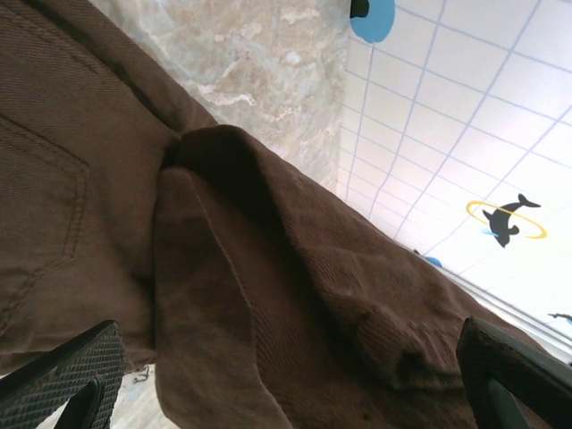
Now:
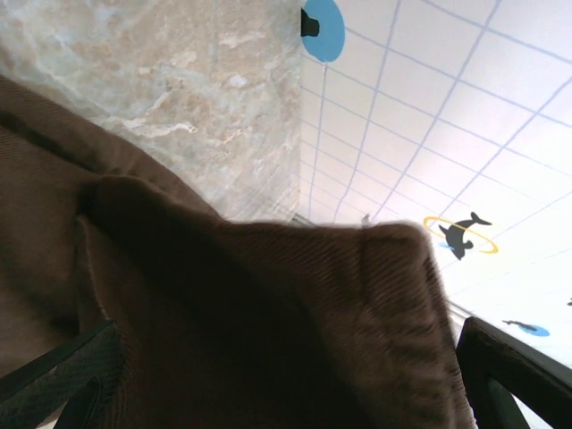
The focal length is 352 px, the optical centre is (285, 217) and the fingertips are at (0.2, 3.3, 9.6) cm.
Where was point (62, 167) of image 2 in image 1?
[152, 120]
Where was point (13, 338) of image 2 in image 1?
[102, 282]
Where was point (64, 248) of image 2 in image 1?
[147, 201]
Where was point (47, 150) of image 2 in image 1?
[142, 103]
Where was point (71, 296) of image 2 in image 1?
[146, 251]
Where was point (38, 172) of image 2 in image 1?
[137, 119]
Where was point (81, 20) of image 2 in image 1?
out of view
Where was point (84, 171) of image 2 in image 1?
[167, 127]
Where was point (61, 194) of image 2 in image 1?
[151, 144]
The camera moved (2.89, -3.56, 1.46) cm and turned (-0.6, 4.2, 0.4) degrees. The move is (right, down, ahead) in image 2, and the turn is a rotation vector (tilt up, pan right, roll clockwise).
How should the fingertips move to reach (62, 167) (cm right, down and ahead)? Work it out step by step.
Same point in image 1: (152, 120)
Lens distortion: small
With the camera's turn undone = (152, 120) rotated by (0.6, -4.2, -0.4) degrees = (120, 114)
Disparity in x = 120 - 62 = 58 px
Pixels from centre = 120 - 285 = -165 px
Depth = (focal length · move right - pixels from centre · move ahead) / disparity = (352 · 2.89 - (-165) · 1.46) / 58 = (1017.28 - (-240.9)) / 58 = 1258.18 / 58 = 21.7 cm
Right of the camera ≈ -13.9 cm
Down from the camera ≈ -3.1 cm
From the fingertips = (right, down, depth) - fingertips = (-13.9, -3.1, 21.7) - (0.2, 3.3, 9.6) = (-14.1, -6.4, 12.1) cm
Is that point where the fingertips would close? no
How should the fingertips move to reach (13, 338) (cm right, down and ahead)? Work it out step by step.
Same point in image 1: (102, 282)
Lens distortion: small
With the camera's turn undone = (102, 282) rotated by (0.6, -4.2, -0.4) degrees = (69, 282)
Disparity in x = 69 - 13 = 56 px
Pixels from centre = 69 - 285 = -216 px
Depth = (focal length · move right - pixels from centre · move ahead) / disparity = (352 · 2.89 - (-216) · 1.46) / 56 = (1017.28 - (-315.36)) / 56 = 1332.64 / 56 = 23.8 cm
Right of the camera ≈ -18.6 cm
Down from the camera ≈ 8.3 cm
From the fingertips = (right, down, depth) - fingertips = (-18.6, 8.3, 23.8) - (0.2, 3.3, 9.6) = (-18.8, 5.0, 14.2) cm
Is that point where the fingertips would close? no
